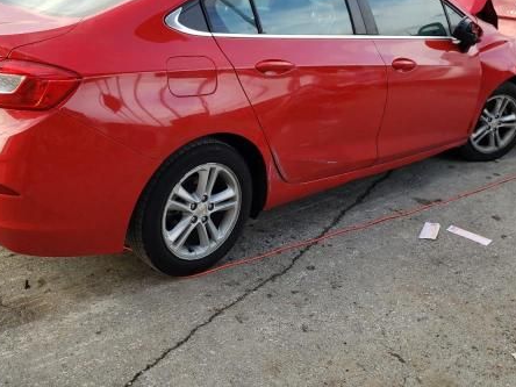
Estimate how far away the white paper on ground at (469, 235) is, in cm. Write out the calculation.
Edge pixels: (447, 227), (490, 243)
True span: about 26.2 cm
Span in the image = sqrt((490 - 447)^2 + (243 - 227)^2) = 46 px
Focal length: about 640 px
Distance from the camera = focal length * true span / span in the image = 640 * 26.2 / 46 = 364.5 cm
